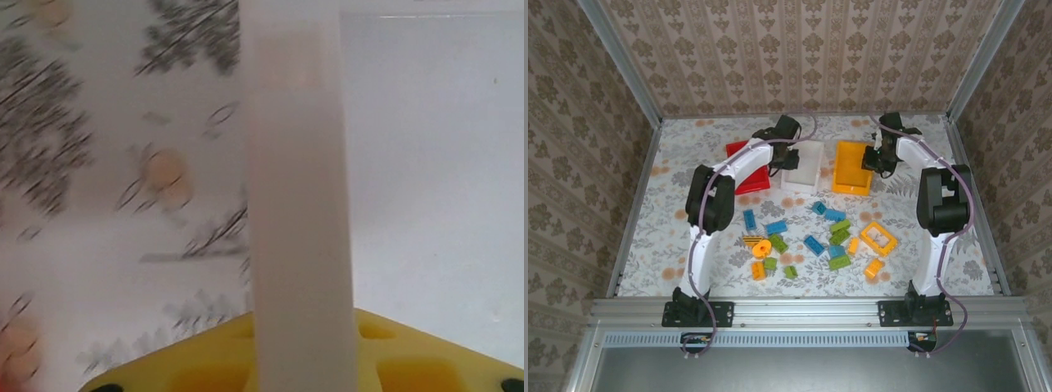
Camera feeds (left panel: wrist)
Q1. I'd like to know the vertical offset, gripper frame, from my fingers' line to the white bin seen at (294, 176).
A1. up 4.5 centimeters

